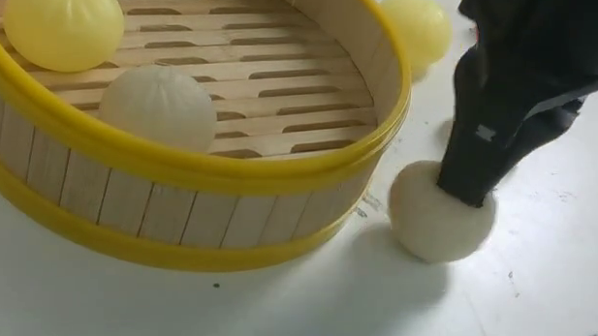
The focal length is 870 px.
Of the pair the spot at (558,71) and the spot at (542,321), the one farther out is the spot at (542,321).
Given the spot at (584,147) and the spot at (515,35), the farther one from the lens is the spot at (584,147).
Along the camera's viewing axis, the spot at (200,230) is 37.8 cm out.
